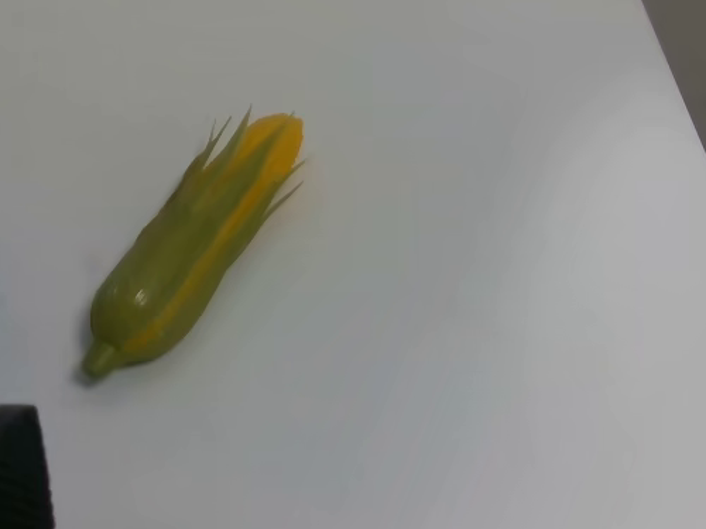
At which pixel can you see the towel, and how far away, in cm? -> I can't spot any towel.
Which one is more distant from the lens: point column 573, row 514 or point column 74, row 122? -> Point column 74, row 122
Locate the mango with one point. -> The camera can't see the mango from here.
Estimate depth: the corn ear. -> 45.2 centimeters
